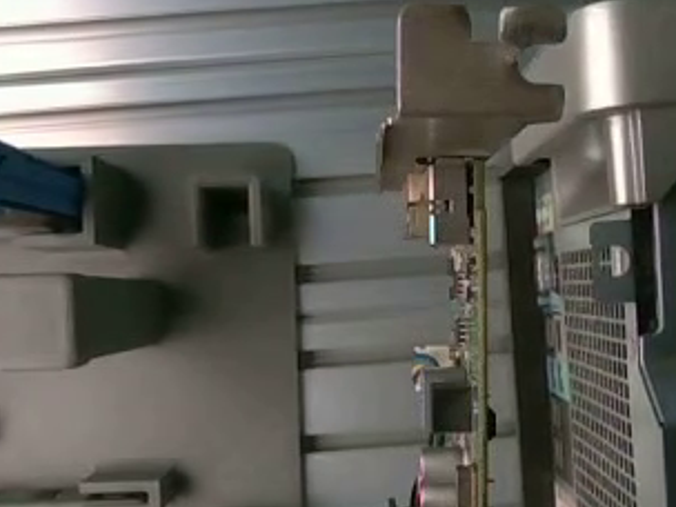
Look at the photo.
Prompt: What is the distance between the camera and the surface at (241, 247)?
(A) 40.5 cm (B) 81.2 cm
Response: A

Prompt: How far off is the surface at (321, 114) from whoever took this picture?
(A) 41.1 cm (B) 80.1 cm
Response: A

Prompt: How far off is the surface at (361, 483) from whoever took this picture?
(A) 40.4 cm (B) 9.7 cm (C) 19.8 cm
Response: A

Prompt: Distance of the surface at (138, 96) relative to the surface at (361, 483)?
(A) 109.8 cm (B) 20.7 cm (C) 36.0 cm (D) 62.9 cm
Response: B

